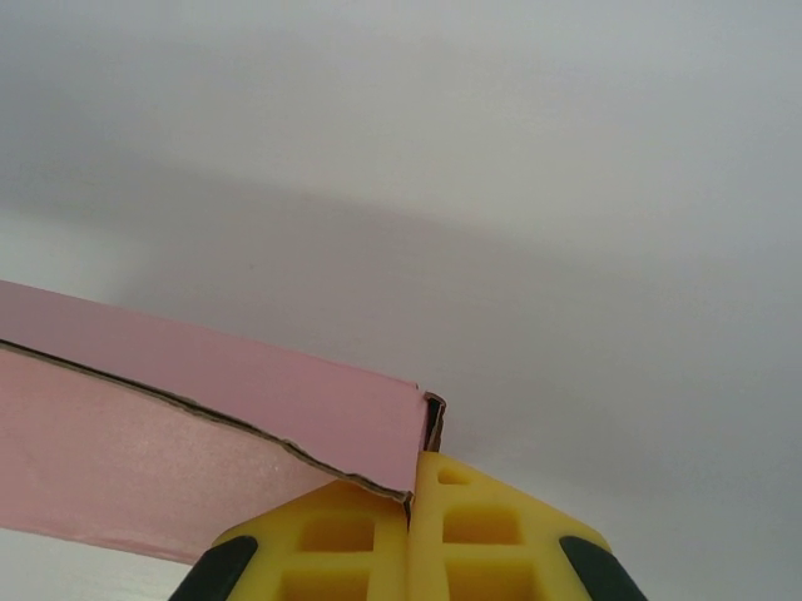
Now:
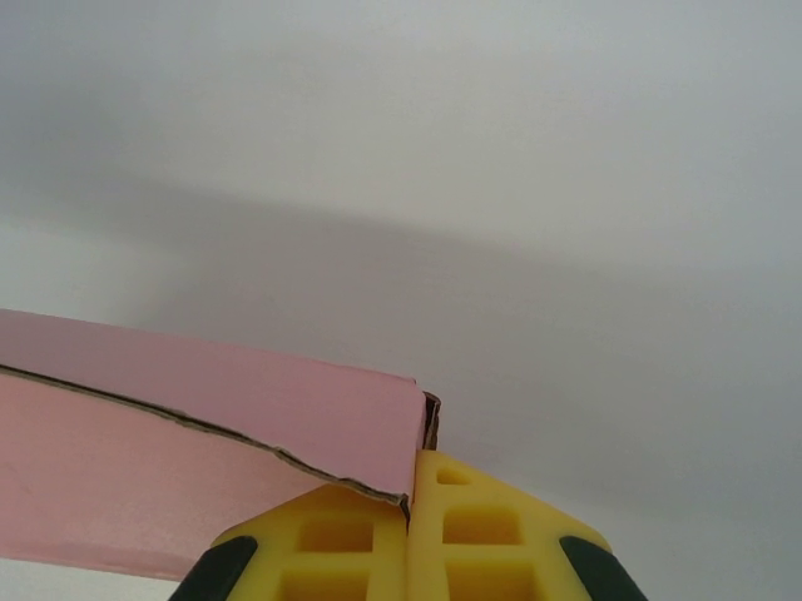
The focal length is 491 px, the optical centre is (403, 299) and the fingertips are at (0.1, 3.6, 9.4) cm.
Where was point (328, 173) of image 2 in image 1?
[312, 156]
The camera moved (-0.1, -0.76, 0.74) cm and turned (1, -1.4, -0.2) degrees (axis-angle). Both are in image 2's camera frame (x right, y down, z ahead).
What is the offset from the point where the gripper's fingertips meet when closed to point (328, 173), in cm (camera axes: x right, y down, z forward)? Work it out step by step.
Match in image 1: (312, 156)
Lens distortion: small
Corrected for the turn = (312, 156) rotated by (-1, 1.4, 0.2) degrees = (325, 166)
Shift in y = 166 - 173 = -7 px, too small to triangulate
Depth ≈ 23.3 cm
Right of the camera = (x - centre x) * depth / focal length = (328 - 403) * 23.3 / 491 = -3.6 cm
Down from the camera = (y - centre y) * depth / focal length = (173 - 299) * 23.3 / 491 = -6.0 cm
From the fingertips = (right, down, depth) - fingertips = (-3.6, -6.0, 23.3) - (0.1, 3.6, 9.4) = (-3.7, -9.6, 13.9) cm
Would the fingertips close on that exact spot? no
